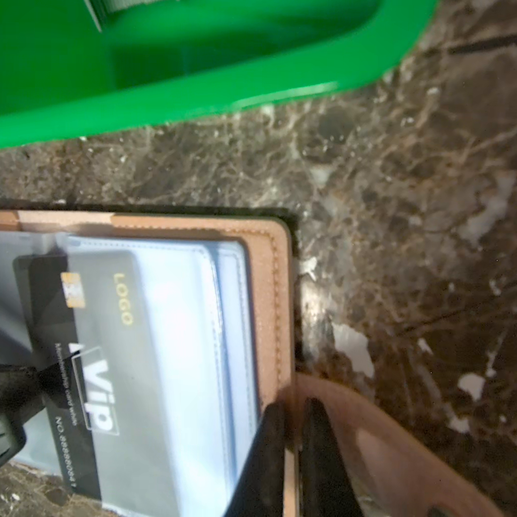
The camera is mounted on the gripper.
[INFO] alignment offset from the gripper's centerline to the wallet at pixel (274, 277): Left: 3 mm; up: 36 mm
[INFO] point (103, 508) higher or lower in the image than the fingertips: Lower
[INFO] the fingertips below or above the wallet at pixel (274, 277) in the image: Below
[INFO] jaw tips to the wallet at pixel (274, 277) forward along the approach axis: 12 mm
